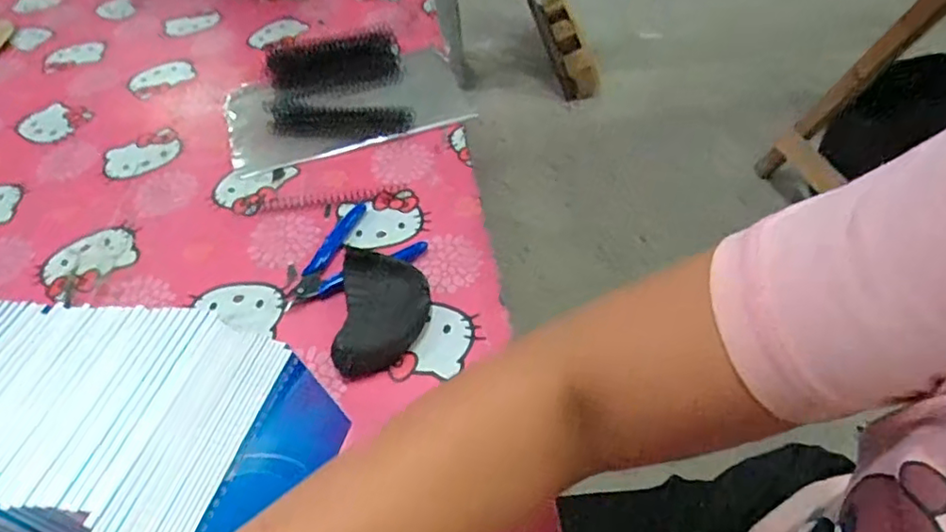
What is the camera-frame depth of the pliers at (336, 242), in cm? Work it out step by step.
Opposite edges: (286, 306), (427, 248)
Physical size across the line of sight ≈ 12.9 cm
Apparent size = √((427 − 286)² + (306 − 248)²) = 152 px
Focal length ≈ 610 px
Distance from the camera = focal length × physical size ÷ apparent size = 610 × 12.9 ÷ 152 = 51.8 cm
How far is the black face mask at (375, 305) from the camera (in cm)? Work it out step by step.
Opposite edges: (356, 247), (356, 379)
Physical size across the line of sight ≈ 10.0 cm
Apparent size = 379 − 247 = 132 px
Distance from the camera = focal length × physical size ÷ apparent size = 610 × 10.0 ÷ 132 = 46.2 cm
